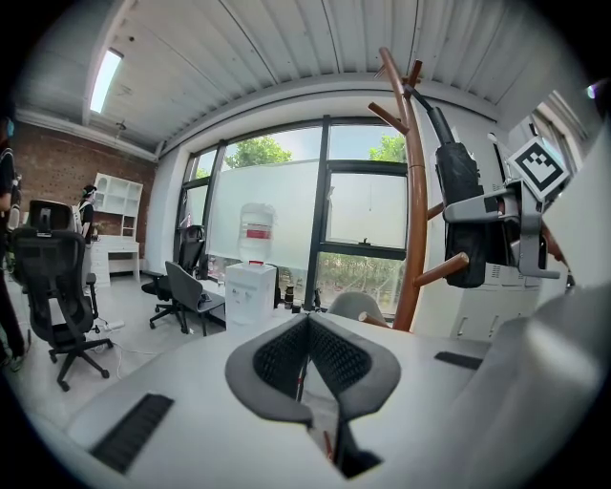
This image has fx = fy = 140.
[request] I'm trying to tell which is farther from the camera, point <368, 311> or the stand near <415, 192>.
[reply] Point <368, 311>.
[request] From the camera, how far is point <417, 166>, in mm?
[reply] 198 mm.
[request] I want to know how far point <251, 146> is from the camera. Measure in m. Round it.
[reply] 1.72 m.
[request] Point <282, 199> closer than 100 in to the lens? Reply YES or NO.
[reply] YES.
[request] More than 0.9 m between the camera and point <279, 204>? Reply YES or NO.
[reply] YES.
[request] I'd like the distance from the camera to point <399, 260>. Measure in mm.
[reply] 1202 mm.
